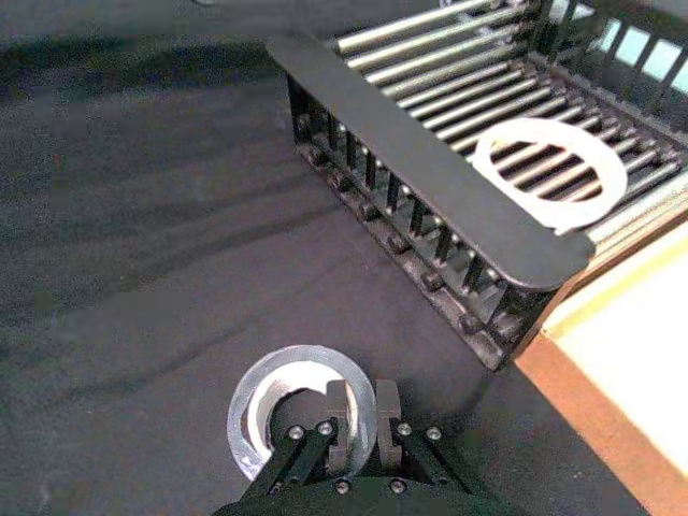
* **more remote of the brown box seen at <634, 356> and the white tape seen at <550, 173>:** The white tape.
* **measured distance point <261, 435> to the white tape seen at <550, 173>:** 25.4 cm.
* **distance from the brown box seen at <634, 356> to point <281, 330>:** 18.7 cm.
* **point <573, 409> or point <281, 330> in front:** Point <573, 409>.
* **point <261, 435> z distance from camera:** 18.0 cm.
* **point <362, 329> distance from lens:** 23.2 cm.
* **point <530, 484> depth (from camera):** 18.4 cm.
